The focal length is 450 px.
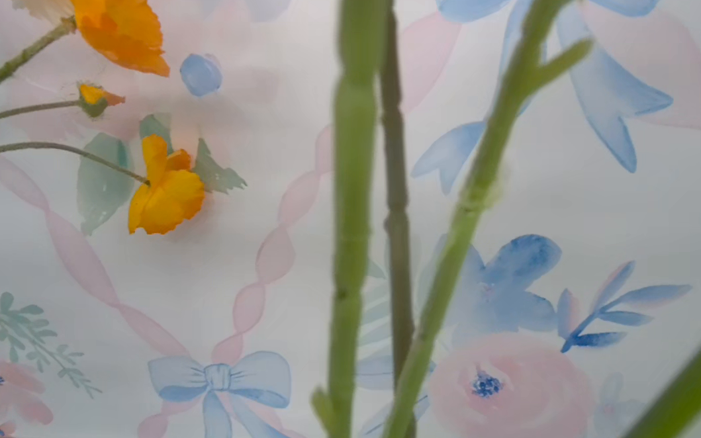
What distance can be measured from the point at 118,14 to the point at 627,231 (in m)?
0.335

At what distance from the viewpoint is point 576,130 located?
307 millimetres

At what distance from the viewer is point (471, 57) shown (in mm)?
307

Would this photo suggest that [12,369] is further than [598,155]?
Yes

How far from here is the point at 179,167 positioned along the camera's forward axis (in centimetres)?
35.8

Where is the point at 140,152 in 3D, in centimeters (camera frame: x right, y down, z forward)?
(-16.4, -4.6, 37.3)

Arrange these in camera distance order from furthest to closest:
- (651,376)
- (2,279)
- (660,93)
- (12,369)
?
(12,369) → (2,279) → (651,376) → (660,93)

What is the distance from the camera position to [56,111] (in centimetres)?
37.5

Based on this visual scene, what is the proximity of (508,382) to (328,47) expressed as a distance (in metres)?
0.294

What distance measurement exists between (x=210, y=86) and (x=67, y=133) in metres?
0.128

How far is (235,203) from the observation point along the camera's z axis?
0.372 meters

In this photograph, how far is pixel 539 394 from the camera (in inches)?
14.69

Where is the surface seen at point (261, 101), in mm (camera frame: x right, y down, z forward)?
(-64, -78, 343)

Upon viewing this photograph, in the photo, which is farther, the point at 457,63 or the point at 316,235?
the point at 316,235

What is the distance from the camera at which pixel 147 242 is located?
39.6 cm

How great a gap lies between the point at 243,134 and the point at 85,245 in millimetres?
180

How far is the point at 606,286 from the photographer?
13.18 inches

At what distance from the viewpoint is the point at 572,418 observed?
0.374 m

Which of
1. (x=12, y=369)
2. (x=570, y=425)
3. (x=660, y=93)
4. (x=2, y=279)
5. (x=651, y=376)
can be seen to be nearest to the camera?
(x=660, y=93)

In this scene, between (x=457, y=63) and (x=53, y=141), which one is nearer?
(x=457, y=63)

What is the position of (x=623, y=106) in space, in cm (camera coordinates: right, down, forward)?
(18.4, -7.0, 29.7)

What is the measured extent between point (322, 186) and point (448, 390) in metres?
0.205

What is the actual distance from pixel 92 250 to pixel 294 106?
8.76 inches
